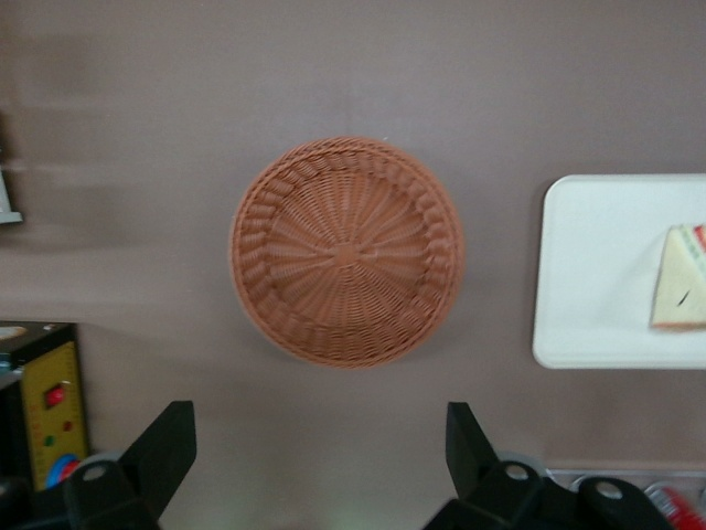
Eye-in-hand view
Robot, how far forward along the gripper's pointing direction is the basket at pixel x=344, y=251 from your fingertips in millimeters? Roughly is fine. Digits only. 419
